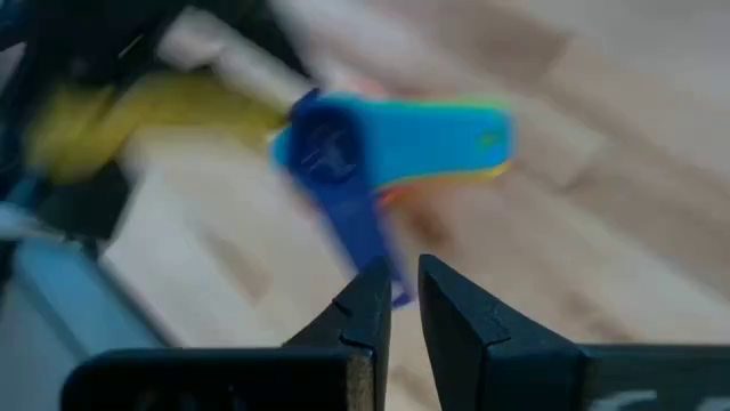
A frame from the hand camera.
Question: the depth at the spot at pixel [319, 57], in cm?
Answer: 29.4 centimeters.

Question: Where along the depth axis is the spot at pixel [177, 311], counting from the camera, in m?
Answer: 0.371 meters.

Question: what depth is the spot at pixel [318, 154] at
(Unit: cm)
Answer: 22.5 centimeters.

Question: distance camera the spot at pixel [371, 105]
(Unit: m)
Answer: 0.205 meters.

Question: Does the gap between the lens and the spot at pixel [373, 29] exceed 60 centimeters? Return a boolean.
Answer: False

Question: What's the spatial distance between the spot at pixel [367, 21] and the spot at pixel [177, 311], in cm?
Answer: 32.6 centimeters.

